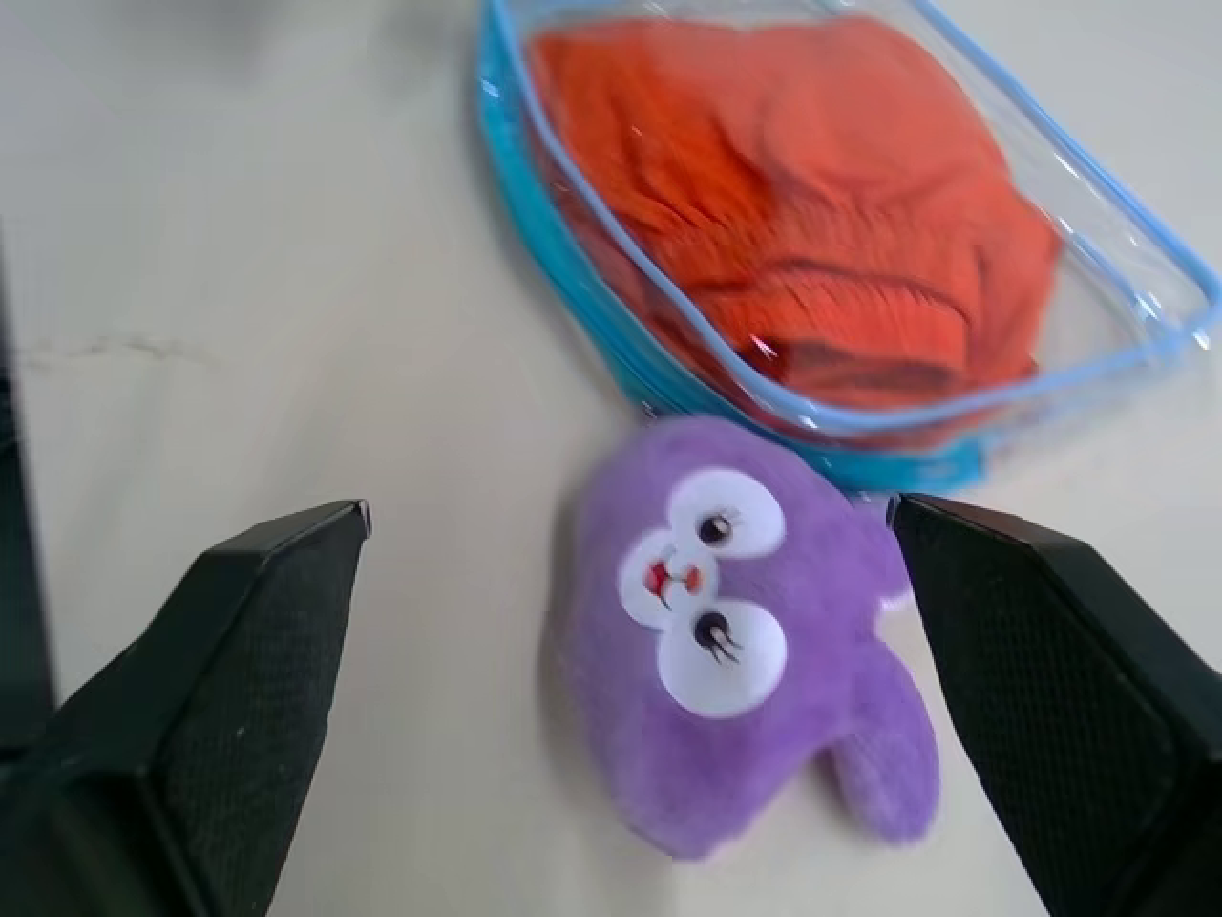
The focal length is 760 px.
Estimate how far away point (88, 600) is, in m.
0.180
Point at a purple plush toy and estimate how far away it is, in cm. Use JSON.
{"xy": [728, 660], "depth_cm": 15.0}
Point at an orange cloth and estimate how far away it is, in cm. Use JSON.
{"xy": [808, 172], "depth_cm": 24.0}
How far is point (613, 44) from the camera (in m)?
0.271
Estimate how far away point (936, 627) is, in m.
0.091
